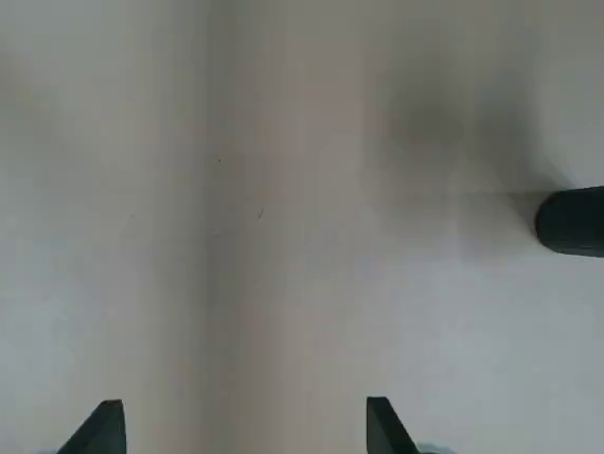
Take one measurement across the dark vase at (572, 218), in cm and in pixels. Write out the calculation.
Physical size ≈ 8.5 cm
Edges: (572, 190), (572, 254)
Apparent size = 254 - 190 = 64 px
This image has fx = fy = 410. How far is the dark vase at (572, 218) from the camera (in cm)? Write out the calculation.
Depth = focal length × physical size / apparent size = 410 × 8.5 / 64 = 54.5 cm
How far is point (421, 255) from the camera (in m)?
0.61
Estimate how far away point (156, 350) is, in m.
0.63
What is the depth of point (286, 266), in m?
0.62
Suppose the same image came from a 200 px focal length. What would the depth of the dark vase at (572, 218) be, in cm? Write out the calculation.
Depth = focal length × physical size / apparent size = 200 × 8.5 / 64 = 26.6 cm
